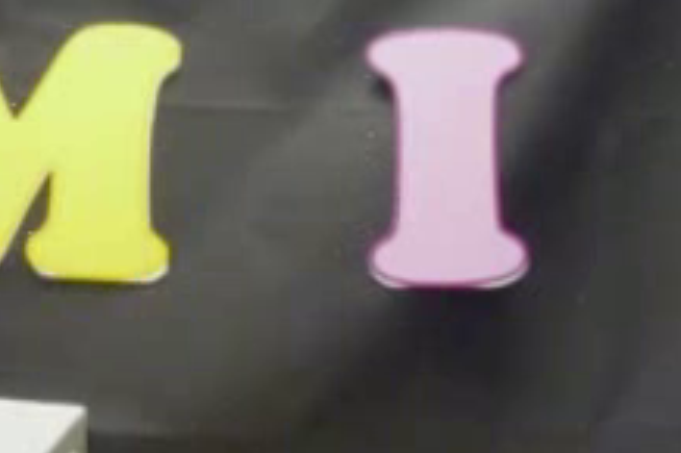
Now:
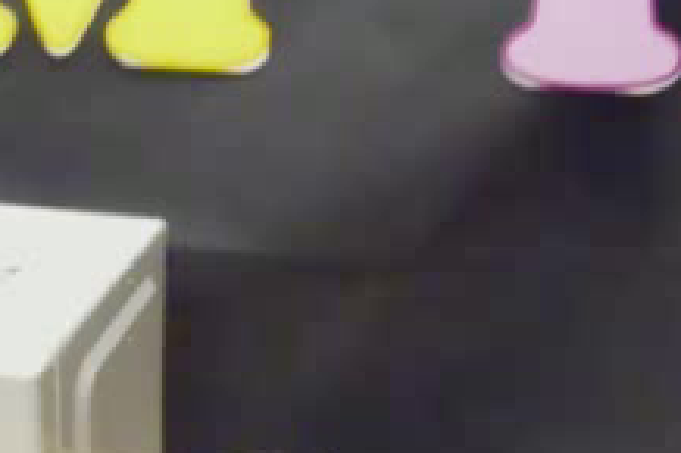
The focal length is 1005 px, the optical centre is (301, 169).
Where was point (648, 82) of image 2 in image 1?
[498, 278]
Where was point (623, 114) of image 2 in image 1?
[480, 305]
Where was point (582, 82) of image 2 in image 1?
[440, 281]
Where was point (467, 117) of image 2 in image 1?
[341, 313]
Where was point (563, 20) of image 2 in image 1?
[422, 227]
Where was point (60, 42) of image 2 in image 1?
out of view
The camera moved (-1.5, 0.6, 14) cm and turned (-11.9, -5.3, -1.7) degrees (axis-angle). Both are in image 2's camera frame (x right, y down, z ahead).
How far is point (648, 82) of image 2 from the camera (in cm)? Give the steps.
Match in image 1: (498, 278)
Lens distortion: too large to triangulate
Depth ≈ 83.8 cm
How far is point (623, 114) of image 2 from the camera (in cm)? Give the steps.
Match in image 1: (480, 305)
Lens distortion: too large to triangulate
Depth ≈ 84.7 cm
